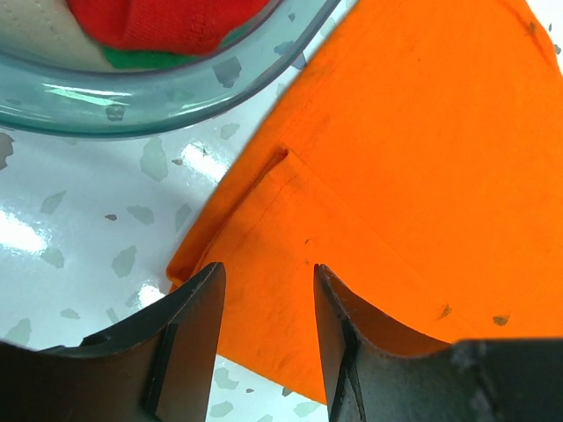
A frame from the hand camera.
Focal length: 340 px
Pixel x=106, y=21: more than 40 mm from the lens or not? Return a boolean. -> True
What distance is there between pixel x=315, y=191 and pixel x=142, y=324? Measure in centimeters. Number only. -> 14.1
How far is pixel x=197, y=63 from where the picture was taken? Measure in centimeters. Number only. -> 9.3
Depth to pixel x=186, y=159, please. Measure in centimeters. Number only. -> 17.6
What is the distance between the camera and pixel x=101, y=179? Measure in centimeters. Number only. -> 16.2
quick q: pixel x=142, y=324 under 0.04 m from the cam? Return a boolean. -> False
